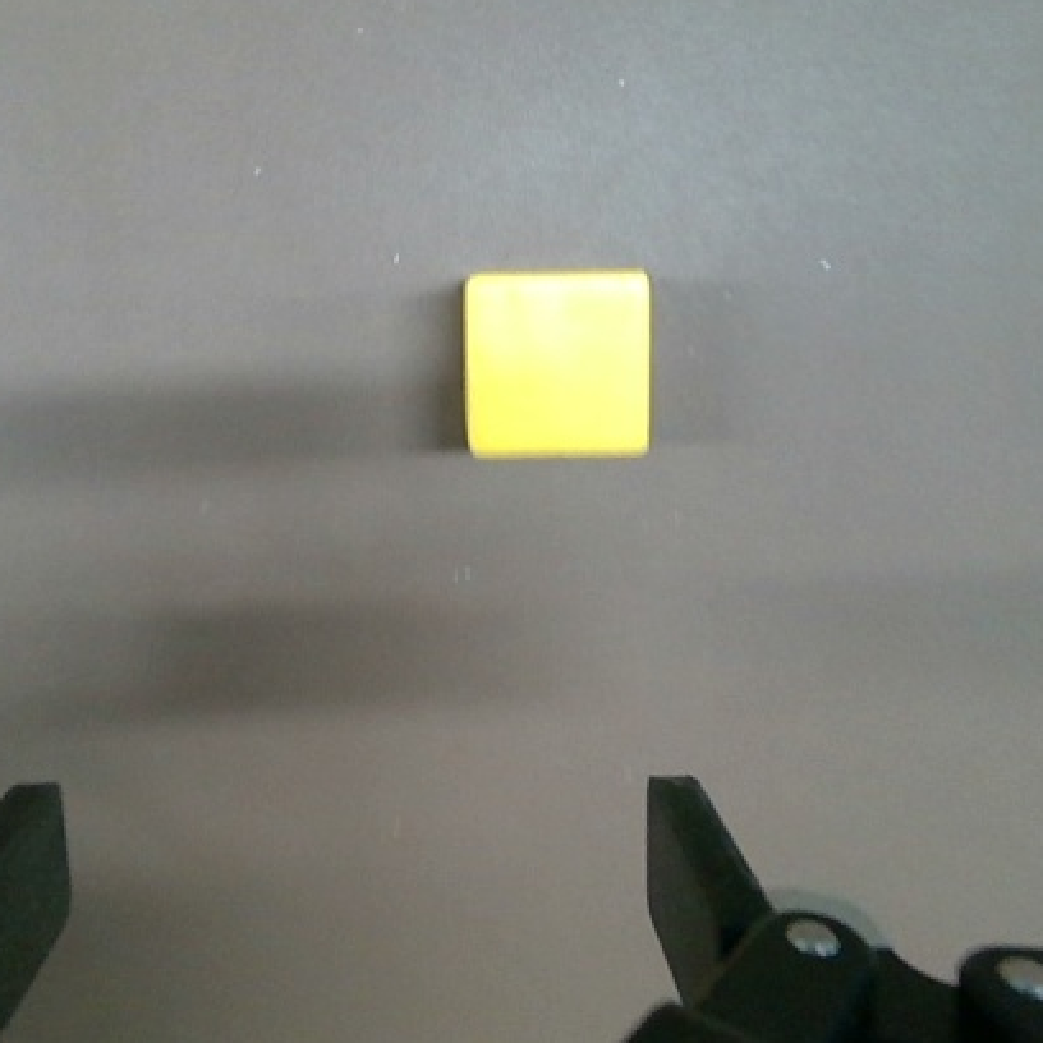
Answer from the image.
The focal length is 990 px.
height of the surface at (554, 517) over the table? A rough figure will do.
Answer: 0 mm
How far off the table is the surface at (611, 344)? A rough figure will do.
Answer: 48 mm
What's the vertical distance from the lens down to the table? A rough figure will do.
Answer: 313 mm
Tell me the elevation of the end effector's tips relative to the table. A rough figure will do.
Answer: 160 mm
